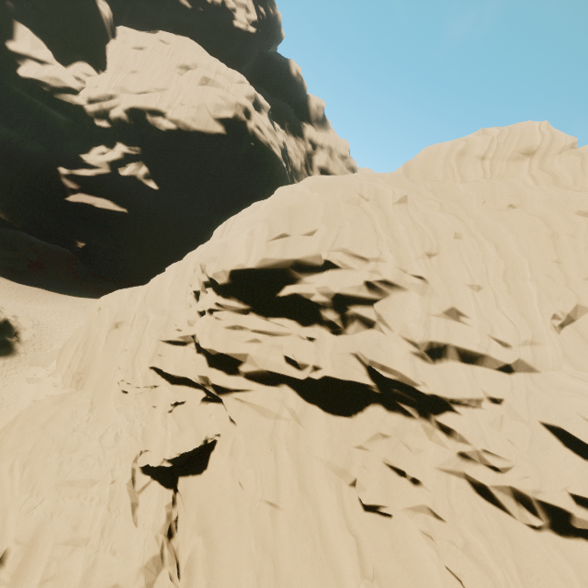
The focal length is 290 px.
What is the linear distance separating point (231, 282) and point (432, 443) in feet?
38.7

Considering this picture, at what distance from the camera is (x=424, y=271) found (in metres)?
12.8

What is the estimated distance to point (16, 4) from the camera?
39812 millimetres

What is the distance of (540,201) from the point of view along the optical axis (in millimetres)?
17828

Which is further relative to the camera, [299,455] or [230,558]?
[299,455]

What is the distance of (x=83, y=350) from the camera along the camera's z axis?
21.7 meters

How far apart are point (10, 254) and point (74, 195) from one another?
11548mm

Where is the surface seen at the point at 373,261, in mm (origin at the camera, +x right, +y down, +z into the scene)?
(3436, -1410, 12711)

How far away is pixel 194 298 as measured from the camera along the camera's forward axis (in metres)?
20.5

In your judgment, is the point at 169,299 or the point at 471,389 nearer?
the point at 471,389

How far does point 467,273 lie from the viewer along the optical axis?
44.6 feet

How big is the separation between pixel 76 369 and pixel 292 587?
19639 mm

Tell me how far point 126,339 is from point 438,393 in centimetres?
2074

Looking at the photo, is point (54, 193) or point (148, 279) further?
point (148, 279)

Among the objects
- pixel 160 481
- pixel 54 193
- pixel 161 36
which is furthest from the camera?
pixel 161 36

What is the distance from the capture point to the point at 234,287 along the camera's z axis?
15.8m

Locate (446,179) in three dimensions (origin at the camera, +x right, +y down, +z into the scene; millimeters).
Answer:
(10966, -8249, 21203)

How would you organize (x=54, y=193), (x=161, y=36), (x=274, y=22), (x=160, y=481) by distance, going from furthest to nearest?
(x=274, y=22) → (x=161, y=36) → (x=54, y=193) → (x=160, y=481)

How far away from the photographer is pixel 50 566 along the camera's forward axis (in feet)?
31.1

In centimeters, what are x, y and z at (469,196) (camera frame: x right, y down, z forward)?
(1090, -609, 1831)

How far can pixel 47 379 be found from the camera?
21750 mm

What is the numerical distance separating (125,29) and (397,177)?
5532 centimetres

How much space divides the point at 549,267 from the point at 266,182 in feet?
165
